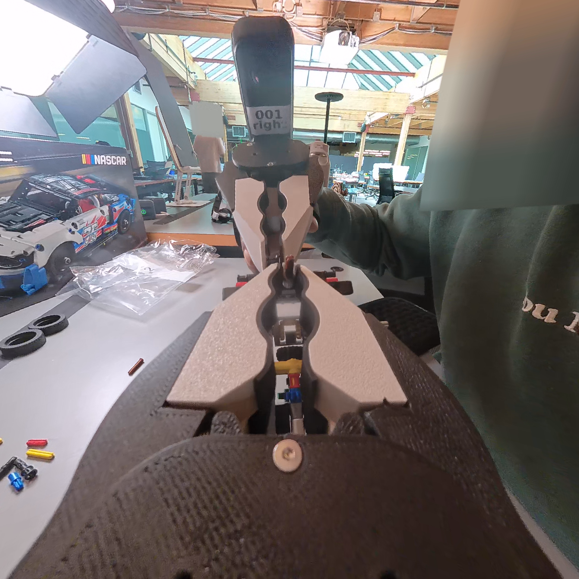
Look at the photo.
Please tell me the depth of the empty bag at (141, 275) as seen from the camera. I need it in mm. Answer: 492
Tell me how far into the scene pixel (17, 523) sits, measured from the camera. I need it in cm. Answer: 17.2
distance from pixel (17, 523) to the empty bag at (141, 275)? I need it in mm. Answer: 389
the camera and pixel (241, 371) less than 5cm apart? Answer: no
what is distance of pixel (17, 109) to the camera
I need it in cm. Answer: 44.2
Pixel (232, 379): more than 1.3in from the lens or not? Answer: yes
